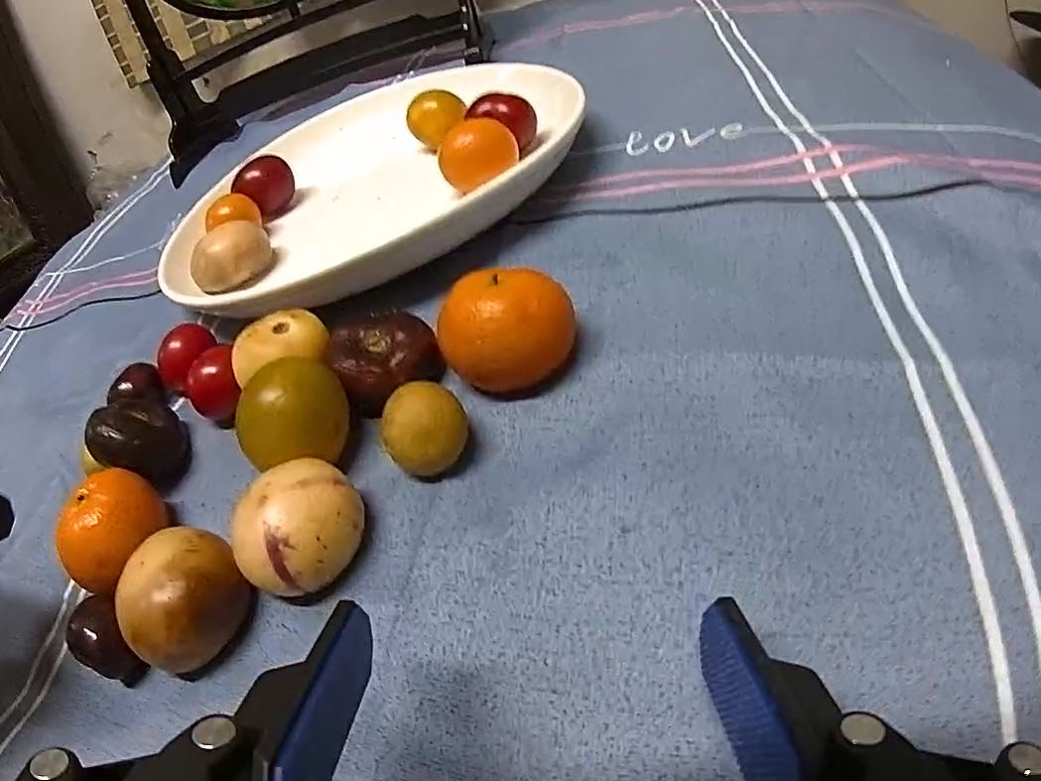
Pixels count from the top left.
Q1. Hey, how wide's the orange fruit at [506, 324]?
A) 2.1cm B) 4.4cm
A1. B

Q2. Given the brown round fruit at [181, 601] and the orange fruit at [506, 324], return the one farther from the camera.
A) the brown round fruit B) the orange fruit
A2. B

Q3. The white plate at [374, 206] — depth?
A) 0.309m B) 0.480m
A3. A

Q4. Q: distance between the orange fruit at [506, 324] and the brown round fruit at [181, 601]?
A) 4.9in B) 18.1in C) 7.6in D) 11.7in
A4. A

